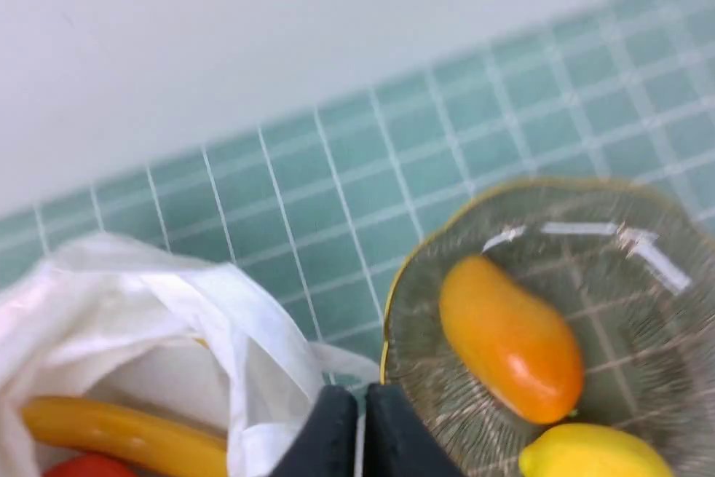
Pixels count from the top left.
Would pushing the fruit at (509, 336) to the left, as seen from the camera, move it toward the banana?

yes

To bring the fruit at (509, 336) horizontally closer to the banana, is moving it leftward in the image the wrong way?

no

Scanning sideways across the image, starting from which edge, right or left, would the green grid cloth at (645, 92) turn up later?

left

